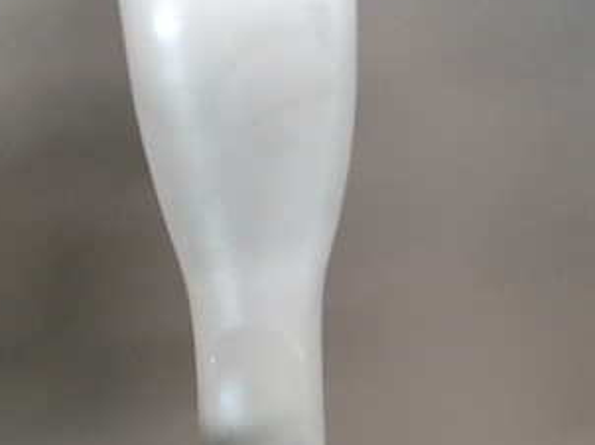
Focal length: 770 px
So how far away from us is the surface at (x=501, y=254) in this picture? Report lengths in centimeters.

Approx. 31.9 cm

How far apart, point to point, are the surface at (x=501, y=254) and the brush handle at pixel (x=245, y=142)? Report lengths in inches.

Approx. 8.2 in

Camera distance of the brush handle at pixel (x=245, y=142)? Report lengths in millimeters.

Approx. 137 mm

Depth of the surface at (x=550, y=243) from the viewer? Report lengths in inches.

Approx. 12.5 in

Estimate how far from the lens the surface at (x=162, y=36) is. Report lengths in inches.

Approx. 5.3 in

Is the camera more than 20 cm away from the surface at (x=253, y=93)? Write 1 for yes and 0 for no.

0

